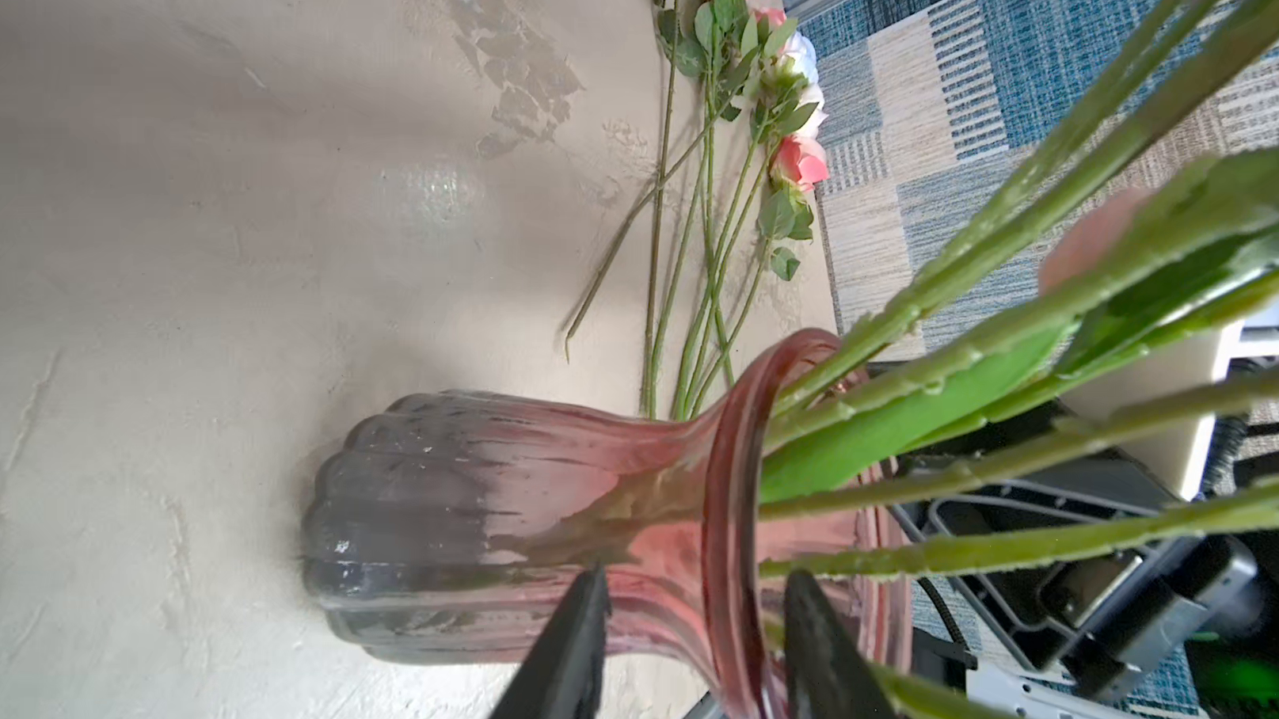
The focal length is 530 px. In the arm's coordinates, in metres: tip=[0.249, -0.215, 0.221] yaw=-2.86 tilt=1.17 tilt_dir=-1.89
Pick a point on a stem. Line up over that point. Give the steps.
Stem: pixel (645, 395)
Spot straight below the gripper: (265, 572)
Gap right in the picture ≈ 0.210 m
Gap up in the picture ≈ 0.103 m
Picture right, in the arm's axes = (cos(yaw), sin(yaw)) = (cos(-2.86), sin(-2.86)) = (-0.961, -0.278)
Picture up, in the arm's axes = (-sin(yaw), cos(yaw)) = (0.278, -0.961)
Move = gap right * picture right + gap up * picture up = 0.210 * (-0.961, -0.278) + 0.103 * (0.278, -0.961) = (-0.173, -0.157) m
New position = tip + move = (0.249, -0.215) + (-0.173, -0.157) = (0.076, -0.372) m
Distance to move = sqrt((-0.173)^2 + (-0.157)^2) = 0.234 m
Lined up to begin with (within 0.02 m)? 0.234 >= 0.02, so no
